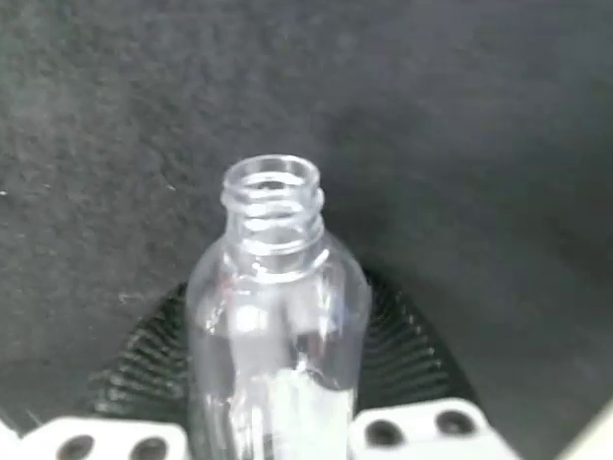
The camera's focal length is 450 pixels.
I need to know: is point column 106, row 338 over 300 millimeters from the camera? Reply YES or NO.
NO
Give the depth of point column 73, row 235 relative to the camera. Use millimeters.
135 millimeters
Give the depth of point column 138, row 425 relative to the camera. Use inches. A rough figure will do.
3 inches
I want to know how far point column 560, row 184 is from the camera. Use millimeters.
113 millimeters
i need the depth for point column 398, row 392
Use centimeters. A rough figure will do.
9 centimeters
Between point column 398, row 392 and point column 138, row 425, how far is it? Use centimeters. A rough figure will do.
5 centimeters
